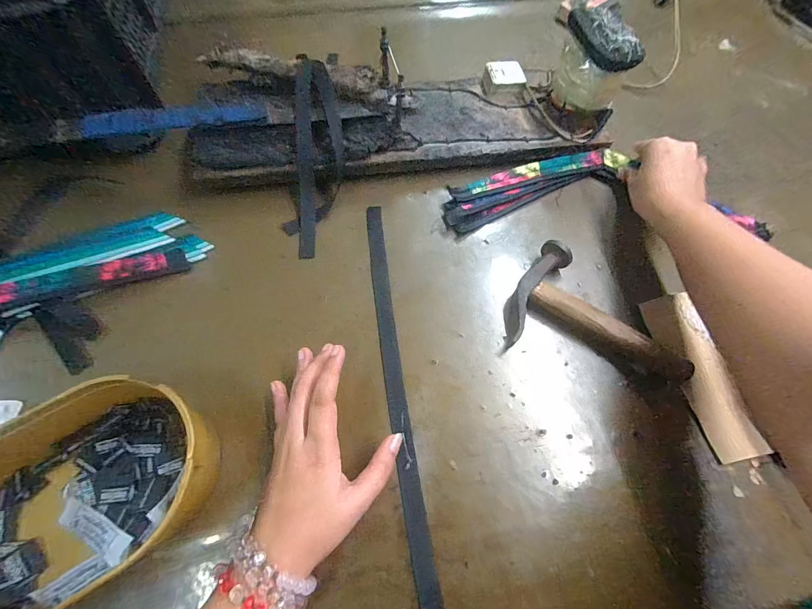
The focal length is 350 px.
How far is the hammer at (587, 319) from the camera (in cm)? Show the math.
Edges: (504, 331), (694, 366)
Real size parallel to the image plane ≈ 18.8 cm
Size in the image = √((694 - 504)² + (366 - 331)²) = 193 px
Depth = focal length · real size / size in the image = 350 · 18.8 / 193 = 34.1 cm
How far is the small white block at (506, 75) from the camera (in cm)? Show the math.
Edges: (482, 79), (526, 79)
Real size parallel to the image plane ≈ 6.0 cm
Size in the image = 526 - 482 = 44 px
Depth = focal length · real size / size in the image = 350 · 6.0 / 44 = 47.7 cm
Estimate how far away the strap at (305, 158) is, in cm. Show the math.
Edges: (322, 62), (305, 259)
Real size parallel to the image plane ≈ 22.6 cm
Size in the image = √((322 - 305)² + (259 - 62)²) = 198 px
Depth = focal length · real size / size in the image = 350 · 22.6 / 198 = 39.9 cm
